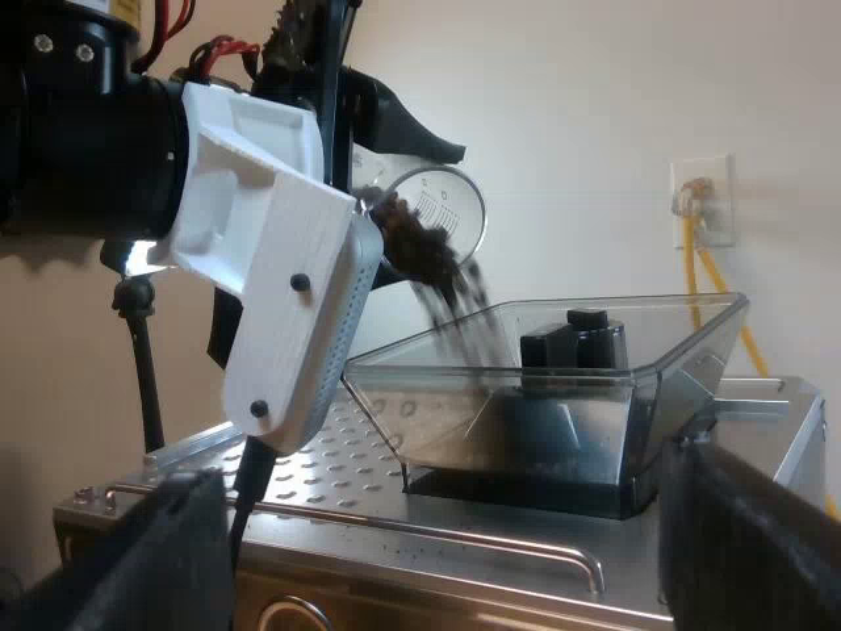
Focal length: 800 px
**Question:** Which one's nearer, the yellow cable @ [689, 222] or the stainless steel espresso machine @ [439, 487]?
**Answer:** stainless steel espresso machine

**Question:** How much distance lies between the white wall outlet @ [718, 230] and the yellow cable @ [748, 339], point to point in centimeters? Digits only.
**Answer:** 15

